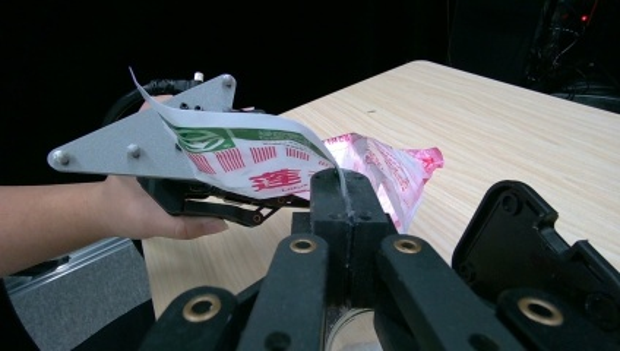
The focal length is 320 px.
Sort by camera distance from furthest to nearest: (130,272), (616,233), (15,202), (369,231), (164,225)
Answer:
(130,272)
(616,233)
(15,202)
(164,225)
(369,231)

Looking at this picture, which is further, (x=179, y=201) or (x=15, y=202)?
(x=15, y=202)

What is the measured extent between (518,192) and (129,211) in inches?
9.52

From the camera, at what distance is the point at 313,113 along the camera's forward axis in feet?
1.81

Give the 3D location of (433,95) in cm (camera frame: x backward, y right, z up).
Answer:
(-53.5, 20.9, 13.4)

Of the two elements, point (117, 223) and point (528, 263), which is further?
point (117, 223)

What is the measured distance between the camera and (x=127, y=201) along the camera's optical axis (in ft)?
0.76

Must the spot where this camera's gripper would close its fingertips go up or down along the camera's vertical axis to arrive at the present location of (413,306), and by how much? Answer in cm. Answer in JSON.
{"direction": "down", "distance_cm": 1.7}

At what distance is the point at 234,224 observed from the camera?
14.53 inches

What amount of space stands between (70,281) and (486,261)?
4.677 feet

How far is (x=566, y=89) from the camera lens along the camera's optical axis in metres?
1.59

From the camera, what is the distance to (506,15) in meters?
1.31

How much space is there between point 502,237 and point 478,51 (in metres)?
1.55

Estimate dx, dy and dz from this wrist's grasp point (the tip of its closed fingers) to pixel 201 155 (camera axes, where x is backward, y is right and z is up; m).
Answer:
(-0.024, -0.055, 0.015)

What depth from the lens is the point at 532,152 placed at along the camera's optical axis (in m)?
0.39

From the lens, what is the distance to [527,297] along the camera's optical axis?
5.7 cm

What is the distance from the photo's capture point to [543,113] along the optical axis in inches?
17.65

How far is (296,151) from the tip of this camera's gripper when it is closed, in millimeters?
21

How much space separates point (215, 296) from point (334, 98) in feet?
1.81

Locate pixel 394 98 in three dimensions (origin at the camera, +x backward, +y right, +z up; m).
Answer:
(-0.547, 0.146, 0.132)

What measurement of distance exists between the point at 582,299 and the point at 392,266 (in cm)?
8.6

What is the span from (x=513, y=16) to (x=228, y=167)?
1.60 metres

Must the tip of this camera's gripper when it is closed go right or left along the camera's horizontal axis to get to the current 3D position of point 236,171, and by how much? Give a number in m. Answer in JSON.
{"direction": "left", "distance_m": 0.041}

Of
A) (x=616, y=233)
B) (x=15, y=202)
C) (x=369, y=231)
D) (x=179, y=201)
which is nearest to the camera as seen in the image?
(x=369, y=231)

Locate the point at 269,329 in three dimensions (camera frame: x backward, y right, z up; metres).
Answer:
(-0.049, -0.006, -0.024)

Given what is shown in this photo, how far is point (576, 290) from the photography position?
107mm

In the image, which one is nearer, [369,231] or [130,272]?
[369,231]
